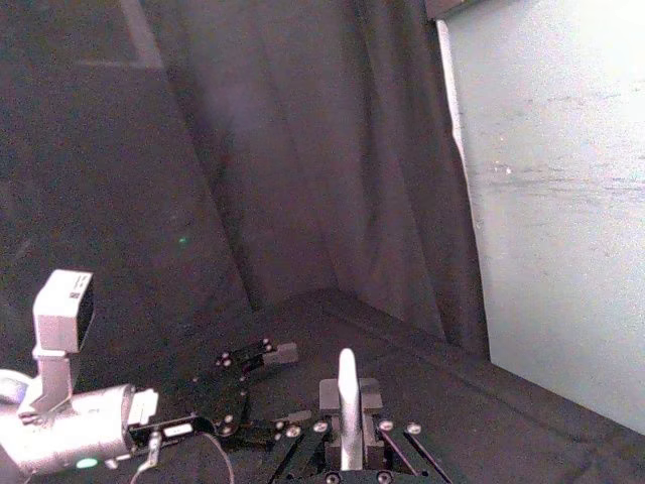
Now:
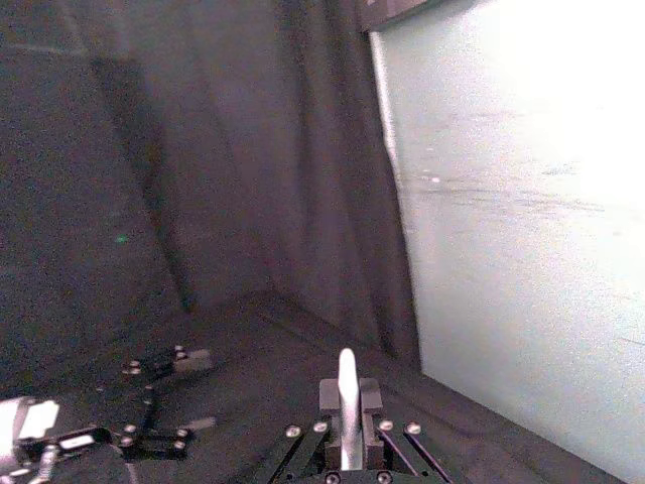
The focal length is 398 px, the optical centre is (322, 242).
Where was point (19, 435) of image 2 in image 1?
[127, 421]
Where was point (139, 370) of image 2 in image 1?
[231, 362]
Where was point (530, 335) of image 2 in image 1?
[619, 334]
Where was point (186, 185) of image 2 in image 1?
[253, 183]
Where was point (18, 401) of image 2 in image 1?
[123, 389]
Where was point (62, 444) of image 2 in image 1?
[166, 431]
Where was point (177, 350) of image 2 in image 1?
[265, 343]
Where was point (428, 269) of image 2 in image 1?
[498, 264]
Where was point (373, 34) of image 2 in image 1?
[440, 23]
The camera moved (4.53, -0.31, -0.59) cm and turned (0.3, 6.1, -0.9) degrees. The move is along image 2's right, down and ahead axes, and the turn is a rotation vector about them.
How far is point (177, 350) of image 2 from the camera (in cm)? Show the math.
Match in image 1: (265, 343)
Lens distortion: small
Without the rotation = (265, 343) rotated by (-0.3, -6.1, 0.9) degrees = (219, 346)
Shift in x = 219 - 177 = 42 px
Pixels from centre = 219 - 322 = -103 px
Depth = (focal length * move right - pixels from centre * move ahead) / shift = (398 * 4.53 - (-103) * (-0.59)) / 42 = (1802.94 - 60.77) / 42 = 1742.17 / 42 = 41.5 cm
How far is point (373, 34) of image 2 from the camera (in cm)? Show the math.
Match in image 1: (440, 23)
Lens distortion: small
Without the rotation = (440, 23) rotated by (-0.3, -6.1, 0.9) degrees = (398, 33)
Shift in x = 398 - 373 = 25 px
Pixels from centre = 398 - 322 = 76 px
Depth = (focal length * move right - pixels from centre * move ahead) / shift = (398 * 4.53 - 76 * (-0.59)) / 25 = (1802.94 - (-44.84)) / 25 = 1847.78 / 25 = 73.9 cm
